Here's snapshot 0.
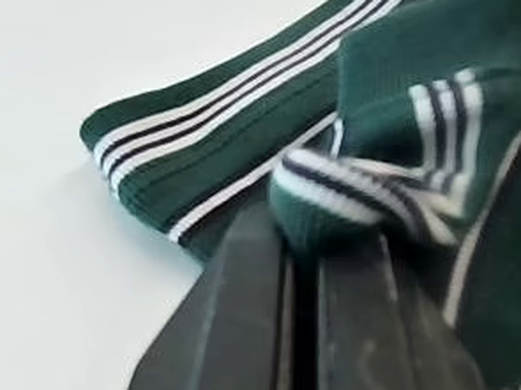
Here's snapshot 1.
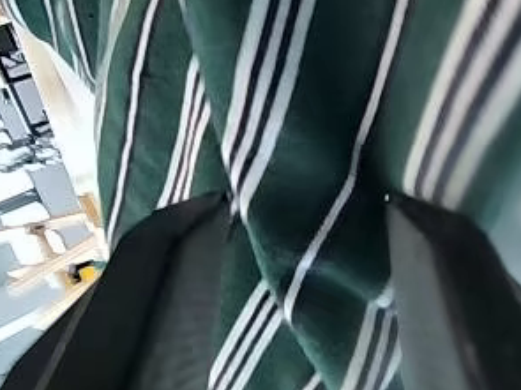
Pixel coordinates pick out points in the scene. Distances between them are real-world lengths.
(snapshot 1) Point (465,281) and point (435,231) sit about 1 cm from each other.
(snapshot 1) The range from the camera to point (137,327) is 7 cm.
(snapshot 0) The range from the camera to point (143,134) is 11 cm.
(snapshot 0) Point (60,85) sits 15 cm from the camera.
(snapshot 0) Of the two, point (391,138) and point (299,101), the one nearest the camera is point (391,138).
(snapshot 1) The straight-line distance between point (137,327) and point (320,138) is 5 cm.
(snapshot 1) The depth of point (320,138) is 9 cm.
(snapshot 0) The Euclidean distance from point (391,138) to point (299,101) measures 3 cm.
